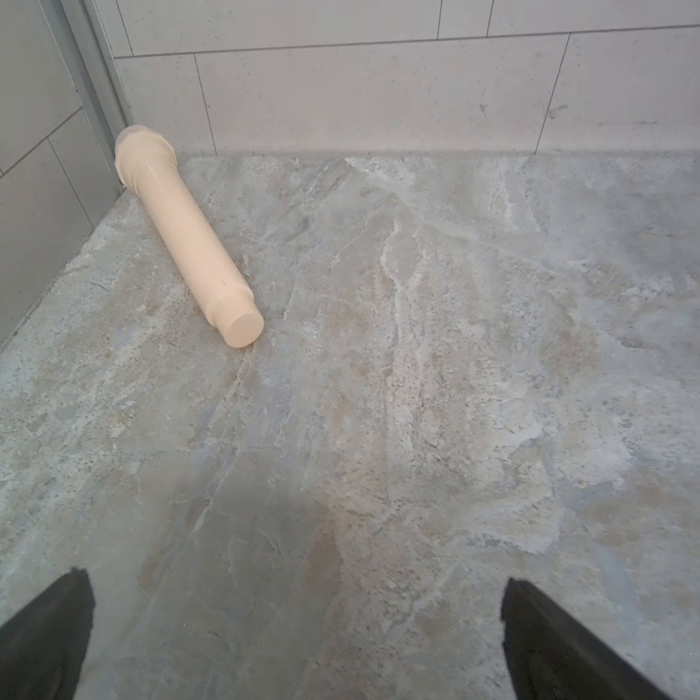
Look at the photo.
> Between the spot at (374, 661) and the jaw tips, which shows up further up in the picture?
the jaw tips
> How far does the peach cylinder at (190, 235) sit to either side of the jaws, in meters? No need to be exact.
left 0.07 meters
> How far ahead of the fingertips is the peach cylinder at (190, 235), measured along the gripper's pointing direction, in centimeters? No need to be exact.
approx. 23 centimeters
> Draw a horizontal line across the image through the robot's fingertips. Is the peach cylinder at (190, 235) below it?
no
